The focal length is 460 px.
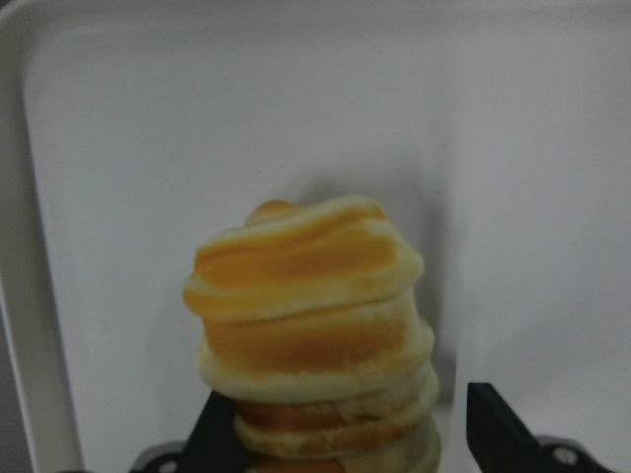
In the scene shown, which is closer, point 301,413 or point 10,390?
point 301,413

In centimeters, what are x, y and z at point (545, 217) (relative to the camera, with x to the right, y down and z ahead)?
(6.9, -0.5, 14.1)

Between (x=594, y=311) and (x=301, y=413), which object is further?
(x=594, y=311)

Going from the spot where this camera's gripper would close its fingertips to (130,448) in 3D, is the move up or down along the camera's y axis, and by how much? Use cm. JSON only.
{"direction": "down", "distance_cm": 1.9}

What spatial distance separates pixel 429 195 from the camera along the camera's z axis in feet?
0.464

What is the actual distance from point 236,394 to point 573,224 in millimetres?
111

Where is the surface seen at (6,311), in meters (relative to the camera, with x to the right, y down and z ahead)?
(-0.101, 0.025, 0.146)

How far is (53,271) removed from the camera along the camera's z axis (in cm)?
15.3

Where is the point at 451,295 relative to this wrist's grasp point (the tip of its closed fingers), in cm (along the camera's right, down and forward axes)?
(3.1, -4.0, -1.2)

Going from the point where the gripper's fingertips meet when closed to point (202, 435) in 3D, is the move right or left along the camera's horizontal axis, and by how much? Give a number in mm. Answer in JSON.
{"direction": "left", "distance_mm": 42}

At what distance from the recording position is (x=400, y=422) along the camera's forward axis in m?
0.114

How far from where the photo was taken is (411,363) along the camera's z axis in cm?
11.3

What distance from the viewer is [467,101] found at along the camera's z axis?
5.31 inches

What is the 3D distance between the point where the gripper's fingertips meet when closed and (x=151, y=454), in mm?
76

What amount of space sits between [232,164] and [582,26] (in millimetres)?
109

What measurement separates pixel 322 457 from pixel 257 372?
0.026 meters

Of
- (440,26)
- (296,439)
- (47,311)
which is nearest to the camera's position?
(296,439)

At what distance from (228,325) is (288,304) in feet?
0.055

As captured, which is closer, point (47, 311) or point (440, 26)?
point (440, 26)

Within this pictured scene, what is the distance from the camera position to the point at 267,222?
116mm

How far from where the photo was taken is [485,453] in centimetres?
13.5

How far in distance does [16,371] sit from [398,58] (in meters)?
0.158

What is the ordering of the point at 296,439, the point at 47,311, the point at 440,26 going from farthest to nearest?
the point at 47,311
the point at 440,26
the point at 296,439

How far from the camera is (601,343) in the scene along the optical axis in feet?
0.485

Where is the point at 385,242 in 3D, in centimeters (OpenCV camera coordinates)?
(1.6, 0.2, 11.3)

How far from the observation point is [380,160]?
14.0 centimetres

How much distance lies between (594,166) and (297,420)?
11.3 centimetres
